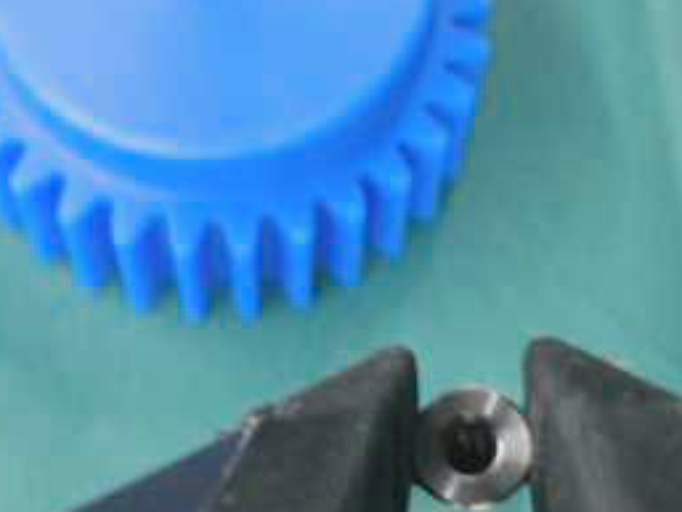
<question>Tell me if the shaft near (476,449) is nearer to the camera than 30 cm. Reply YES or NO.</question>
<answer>YES</answer>
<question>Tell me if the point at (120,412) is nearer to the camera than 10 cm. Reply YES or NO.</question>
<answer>NO</answer>
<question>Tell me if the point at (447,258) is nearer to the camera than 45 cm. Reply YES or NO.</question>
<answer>YES</answer>
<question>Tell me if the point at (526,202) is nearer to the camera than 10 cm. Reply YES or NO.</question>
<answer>NO</answer>
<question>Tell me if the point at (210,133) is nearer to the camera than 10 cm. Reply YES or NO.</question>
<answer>NO</answer>
